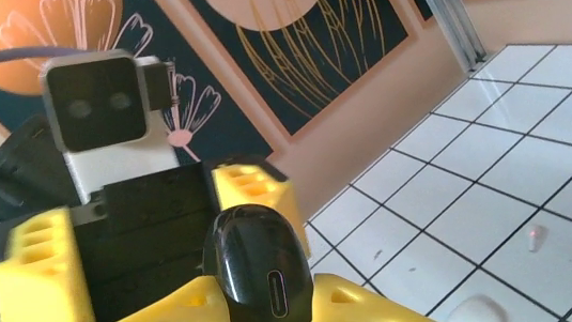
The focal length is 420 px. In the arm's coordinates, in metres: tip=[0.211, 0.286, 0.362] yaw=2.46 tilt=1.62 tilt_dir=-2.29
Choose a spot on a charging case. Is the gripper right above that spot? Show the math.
Charging case: at (264, 296)
Going straight down, the gripper lands at: (271, 302)
Gap right in the image ≈ 0.005 m
Gap up in the image ≈ -0.010 m
Image right, in the arm's axes = (cos(yaw), sin(yaw)) = (cos(2.46), sin(2.46)) = (-0.777, 0.630)
Image up, in the arm's axes = (-sin(yaw), cos(yaw)) = (-0.630, -0.777)
Move = gap right * image right + gap up * image up = 0.005 * (-0.777, 0.630) + (-0.010) * (-0.630, -0.777) = (0.002, 0.011) m
Goal = tip + move = (0.211, 0.286) + (0.002, 0.011) = (0.213, 0.297) m
Distance to move = sqrt(0.002^2 + 0.011^2) = 0.011 m
Lined up (within 0.02 m)? 0.011 < 0.02, so yes
